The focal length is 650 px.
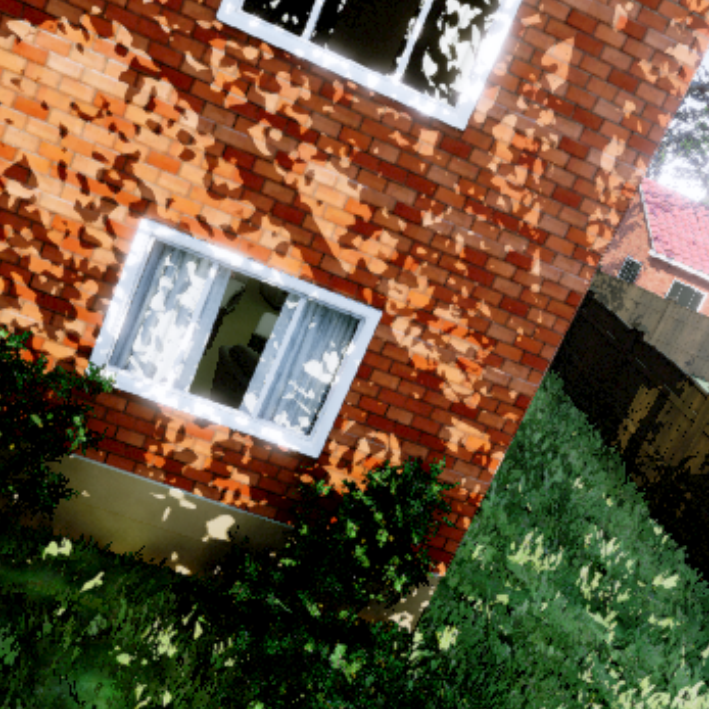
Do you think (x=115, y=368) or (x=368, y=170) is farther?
(x=115, y=368)

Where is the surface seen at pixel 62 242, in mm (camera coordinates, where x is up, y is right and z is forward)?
(909, -2231, 5223)

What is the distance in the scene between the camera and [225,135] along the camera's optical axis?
4.89m

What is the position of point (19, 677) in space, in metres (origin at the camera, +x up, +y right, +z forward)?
(-2.05, -2.17, 4.97)

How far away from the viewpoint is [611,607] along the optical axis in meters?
8.12

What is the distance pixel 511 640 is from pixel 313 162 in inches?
201

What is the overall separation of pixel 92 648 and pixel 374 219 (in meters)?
3.75

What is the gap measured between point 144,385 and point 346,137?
2.61 meters

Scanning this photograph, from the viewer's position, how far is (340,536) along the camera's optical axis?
5139mm

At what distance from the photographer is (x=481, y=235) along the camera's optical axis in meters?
5.14

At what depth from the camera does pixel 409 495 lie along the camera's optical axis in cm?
520

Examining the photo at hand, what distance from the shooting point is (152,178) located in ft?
16.5

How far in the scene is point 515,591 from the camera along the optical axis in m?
7.71

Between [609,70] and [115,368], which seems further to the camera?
[115,368]

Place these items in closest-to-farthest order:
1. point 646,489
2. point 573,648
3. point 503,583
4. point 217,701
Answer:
1. point 217,701
2. point 573,648
3. point 503,583
4. point 646,489

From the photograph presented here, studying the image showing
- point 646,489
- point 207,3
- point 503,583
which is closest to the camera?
point 207,3

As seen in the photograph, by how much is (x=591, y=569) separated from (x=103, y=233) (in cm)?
726

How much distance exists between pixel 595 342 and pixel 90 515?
11932 mm

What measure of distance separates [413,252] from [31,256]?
2957 millimetres

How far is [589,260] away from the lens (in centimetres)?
520

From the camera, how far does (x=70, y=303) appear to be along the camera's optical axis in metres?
5.41

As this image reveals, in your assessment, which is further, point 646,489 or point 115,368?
point 646,489

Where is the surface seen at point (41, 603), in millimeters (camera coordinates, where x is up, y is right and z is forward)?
(-1788, -2296, 5536)
